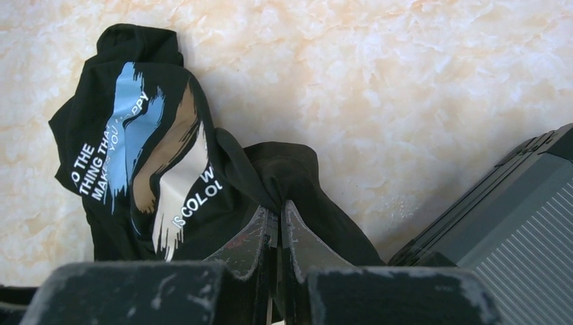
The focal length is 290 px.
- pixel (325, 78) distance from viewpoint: 0.364 m
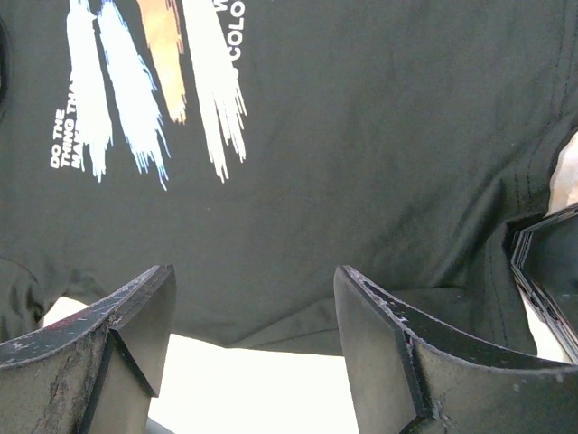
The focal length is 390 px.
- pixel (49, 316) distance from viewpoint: 0.386 m
